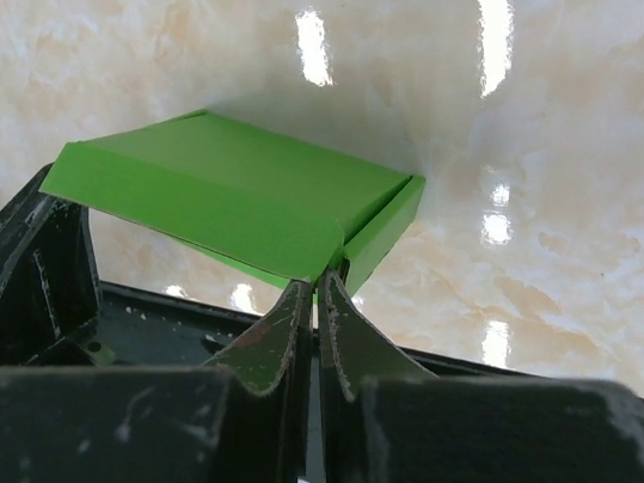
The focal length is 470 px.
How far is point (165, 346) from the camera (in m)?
0.362
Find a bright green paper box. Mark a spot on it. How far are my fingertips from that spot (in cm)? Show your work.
Where the fingertips would meet: at (316, 278), depth ≈ 14.9 cm
Bright green paper box: at (276, 205), depth ≈ 15.6 cm
Forward = object depth - fingertip depth = 15.6 - 14.9 = 0.7 cm
Right of the fingertips ≈ -1.4 cm
Down from the fingertips ≈ -2.3 cm
Distance = √(forward² + right² + down²) = √(0.7² + (-1.4)² + (-2.3)²) = 2.8 cm
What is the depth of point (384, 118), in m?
0.210
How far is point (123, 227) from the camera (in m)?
0.333
